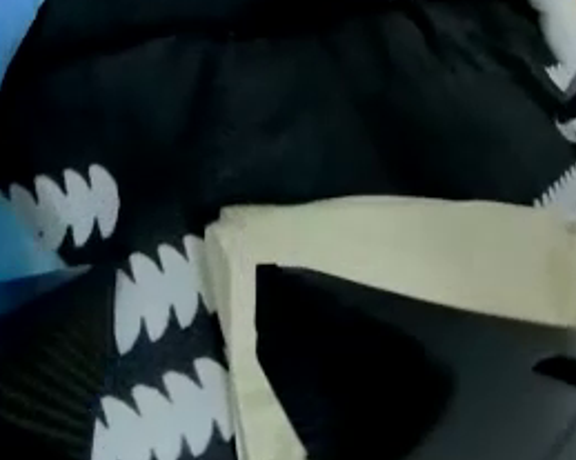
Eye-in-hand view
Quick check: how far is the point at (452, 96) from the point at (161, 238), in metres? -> 0.31 m.
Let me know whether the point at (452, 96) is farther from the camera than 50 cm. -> No.
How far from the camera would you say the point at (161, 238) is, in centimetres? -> 19 cm.
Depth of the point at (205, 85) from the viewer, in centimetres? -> 21 cm.
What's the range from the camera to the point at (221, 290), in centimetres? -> 19 cm.
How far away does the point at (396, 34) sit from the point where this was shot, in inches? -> 13 in.
